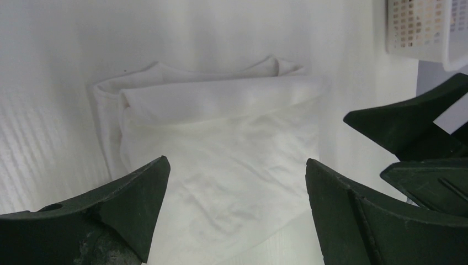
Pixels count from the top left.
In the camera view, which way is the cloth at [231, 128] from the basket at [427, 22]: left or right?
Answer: Left.
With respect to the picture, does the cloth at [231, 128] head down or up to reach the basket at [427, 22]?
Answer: Up.
